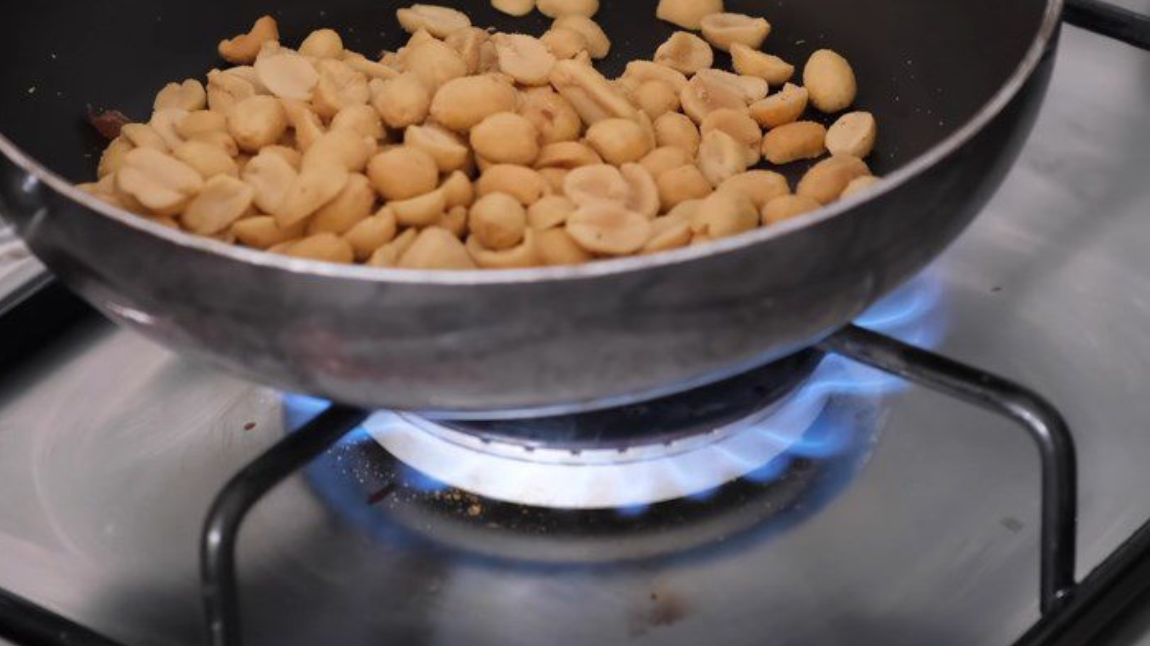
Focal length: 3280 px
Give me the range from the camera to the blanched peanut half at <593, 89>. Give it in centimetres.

It's roughly 63.6 centimetres from the lens.

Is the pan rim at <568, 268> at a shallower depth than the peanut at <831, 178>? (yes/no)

yes

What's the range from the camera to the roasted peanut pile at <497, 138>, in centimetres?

Somewhere near 61.1 centimetres.

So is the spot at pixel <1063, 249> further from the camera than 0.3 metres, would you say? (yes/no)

yes

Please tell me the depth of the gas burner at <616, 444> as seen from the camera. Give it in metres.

I'd say 0.589 metres.

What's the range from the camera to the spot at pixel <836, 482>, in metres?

Around 0.598 metres.

